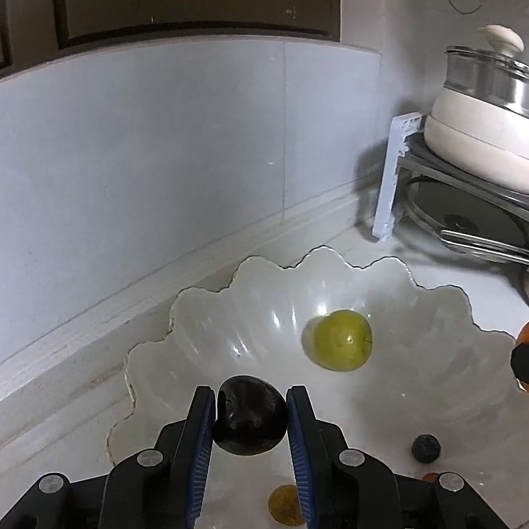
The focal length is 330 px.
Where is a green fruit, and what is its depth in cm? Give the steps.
Position in the image: (342, 335)
Edges: (342, 309), (342, 371)
Apparent size = 371 − 309 = 62 px
Real size ≈ 4.7 cm
Depth = focal length × real size / apparent size = 330 × 4.7 / 62 = 25.0 cm
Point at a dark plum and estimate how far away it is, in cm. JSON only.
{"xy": [252, 420], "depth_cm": 10.5}
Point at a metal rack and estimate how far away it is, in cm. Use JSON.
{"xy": [405, 161], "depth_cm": 31.4}
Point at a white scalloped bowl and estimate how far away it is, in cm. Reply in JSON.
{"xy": [436, 374], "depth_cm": 24.2}
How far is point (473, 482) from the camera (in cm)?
17.0
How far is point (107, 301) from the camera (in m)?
0.26
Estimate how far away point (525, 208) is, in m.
0.24
